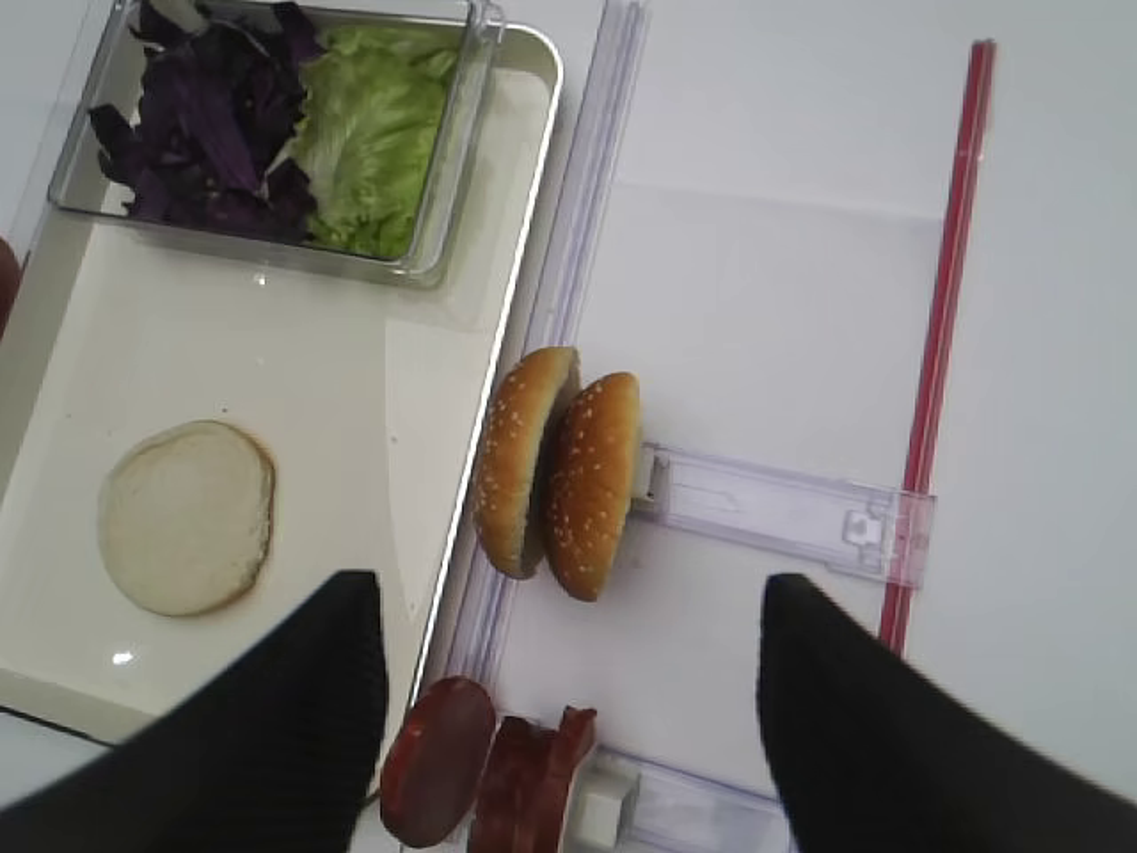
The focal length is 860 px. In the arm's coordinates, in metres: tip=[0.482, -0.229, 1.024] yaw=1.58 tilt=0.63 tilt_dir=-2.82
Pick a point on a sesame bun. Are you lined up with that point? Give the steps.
Sesame bun: at (587, 505)
Spot straight below the gripper: (699, 604)
Gap right in the picture ≈ -0.033 m
Gap up in the picture ≈ 0.035 m
Picture right, in the arm's axes = (cos(yaw), sin(yaw)) = (cos(1.58), sin(1.58)) = (-0.009, 1.000)
Picture up, in the arm's axes = (-sin(yaw), cos(yaw)) = (-1.000, -0.009)
Move = gap right * picture right + gap up * picture up = -0.033 * (-0.009, 1.000) + 0.035 * (-1.000, -0.009) = (-0.035, -0.033) m
New position = tip + move = (0.482, -0.229) + (-0.035, -0.033) = (0.447, -0.262) m
Length of the move = sqrt((-0.035)^2 + (-0.033)^2) = 0.048 m
Lined up (within 0.02 m)? 0.048 >= 0.02, so no
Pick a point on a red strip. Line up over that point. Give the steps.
Red strip: at (977, 96)
Spot straight below the gripper: (699, 604)
Gap right in the picture ≈ 0.130 m
Gap up in the picture ≈ 0.225 m
Picture right, in the arm's axes = (cos(yaw), sin(yaw)) = (cos(1.58), sin(1.58)) = (-0.009, 1.000)
Picture up, in the arm's axes = (-sin(yaw), cos(yaw)) = (-1.000, -0.009)
Move = gap right * picture right + gap up * picture up = 0.130 * (-0.009, 1.000) + 0.225 * (-1.000, -0.009) = (-0.226, 0.128) m
New position = tip + move = (0.482, -0.229) + (-0.226, 0.128) = (0.256, -0.101) m
Length of the move = sqrt((-0.226)^2 + 0.128^2) = 0.260 m
Already lined up (within 0.02 m)? 0.260 >= 0.02, so no
